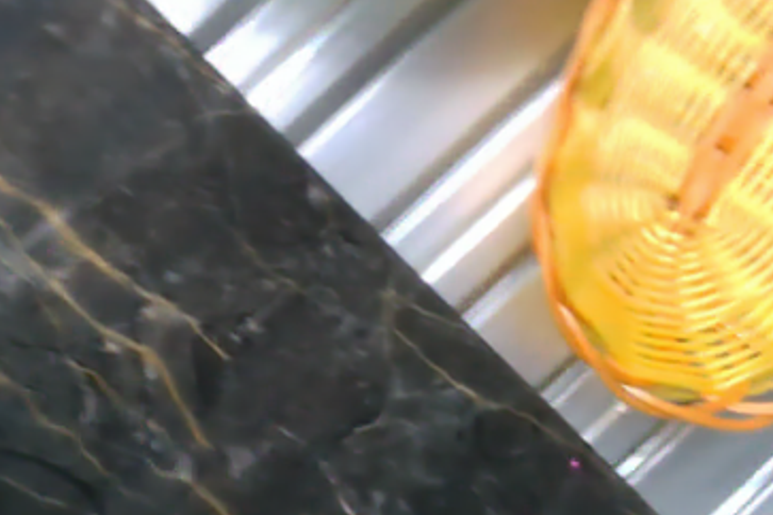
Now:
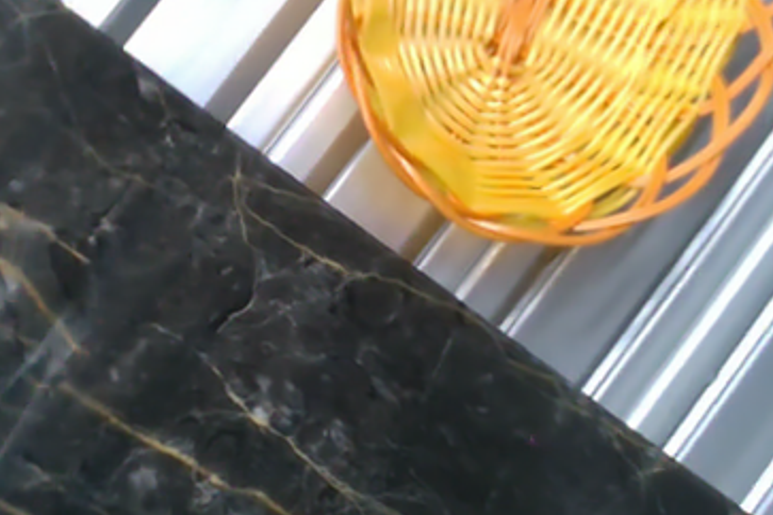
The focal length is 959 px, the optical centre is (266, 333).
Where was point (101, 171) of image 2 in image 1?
[256, 272]
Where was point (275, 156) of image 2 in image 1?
[429, 278]
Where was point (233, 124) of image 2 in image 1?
[392, 241]
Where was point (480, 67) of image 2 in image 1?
[657, 218]
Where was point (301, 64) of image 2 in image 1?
[472, 188]
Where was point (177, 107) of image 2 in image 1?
[343, 218]
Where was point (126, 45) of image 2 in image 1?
[300, 151]
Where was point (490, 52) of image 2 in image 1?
[671, 205]
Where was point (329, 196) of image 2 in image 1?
[475, 325]
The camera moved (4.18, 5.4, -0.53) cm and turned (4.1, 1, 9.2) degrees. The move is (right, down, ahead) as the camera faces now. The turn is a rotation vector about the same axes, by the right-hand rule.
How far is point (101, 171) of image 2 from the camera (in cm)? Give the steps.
Same point in image 1: (256, 272)
Lens distortion: small
Corrected for the turn = (256, 272) rotated by (-4.1, -1, -9.2) degrees = (235, 344)
Shift in y = 344 − 171 = 173 px
Pixels from centre = 344 − 333 = 11 px
Depth = (focal length × move down − pixels from centre × move ahead) / shift = (959 × 5.4 − 11 × (-0.53)) / 173 = (5178.6 − (-5.83)) / 173 = 5184.43 / 173 = 30.0 cm
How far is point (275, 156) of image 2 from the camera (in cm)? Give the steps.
Same point in image 1: (429, 278)
Lens distortion: small
Corrected for the turn = (429, 278) rotated by (-4.1, -1, -9.2) degrees = (406, 323)
Shift in y = 323 − 156 = 167 px
Pixels from centre = 323 − 333 = -10 px
Depth = (focal length × move down − pixels from centre × move ahead) / shift = (959 × 5.4 − (-10) × (-0.53)) / 167 = (5178.6 − 5.3) / 167 = 5173.3 / 167 = 31.0 cm
